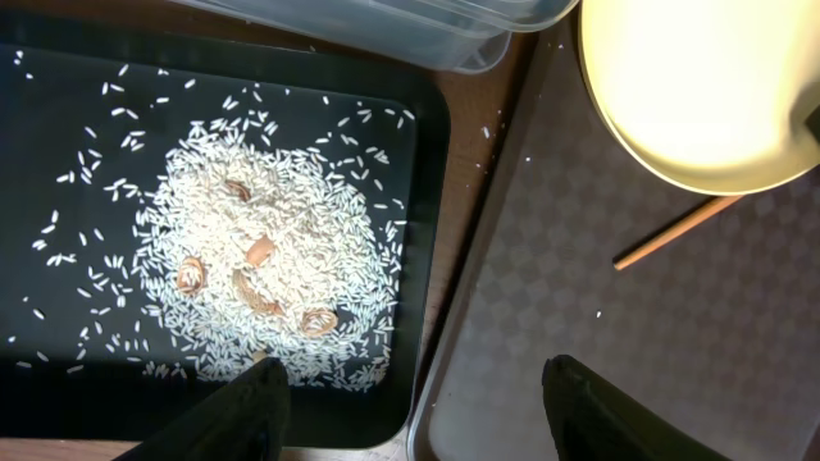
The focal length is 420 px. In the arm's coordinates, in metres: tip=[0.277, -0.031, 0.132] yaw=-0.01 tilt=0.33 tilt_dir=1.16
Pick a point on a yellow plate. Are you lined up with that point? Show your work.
Yellow plate: at (701, 65)
Spot straight below the gripper: (377, 254)
Gap right in the picture ≈ 0.182 m
Gap up in the picture ≈ 0.108 m
Picture right, in the arm's axes = (cos(yaw), sin(yaw)) = (cos(-0.01), sin(-0.01)) = (1.000, -0.010)
Picture up, in the arm's axes = (-sin(yaw), cos(yaw)) = (0.010, 1.000)
Move = gap right × picture right + gap up × picture up = 0.182 × (1.000, -0.010) + 0.108 × (0.010, 1.000) = (0.183, 0.106) m
Target = tip + move = (0.277, -0.031) + (0.183, 0.106) = (0.460, 0.075) m
Distance to move = √(0.183² + 0.106²) = 0.211 m
Lined up (within 0.02 m)? 0.211 ≥ 0.02, so no
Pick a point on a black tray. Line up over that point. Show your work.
Black tray: at (104, 402)
Spot straight below the gripper: (377, 254)
Gap right in the picture ≈ -0.147 m
Gap up in the picture ≈ -0.078 m
Picture right, in the arm's axes = (cos(yaw), sin(yaw)) = (cos(-0.01), sin(-0.01)) = (1.000, -0.010)
Picture up, in the arm's axes = (-sin(yaw), cos(yaw)) = (0.010, 1.000)
Move = gap right × picture right + gap up × picture up = -0.147 × (1.000, -0.010) + (-0.078) × (0.010, 1.000) = (-0.148, -0.077) m
Target = tip + move = (0.277, -0.031) + (-0.148, -0.077) = (0.129, -0.108) m
Distance to move = √((-0.148)² + (-0.077)²) = 0.167 m
Already lined up (within 0.02 m)? 0.167 ≥ 0.02, so no
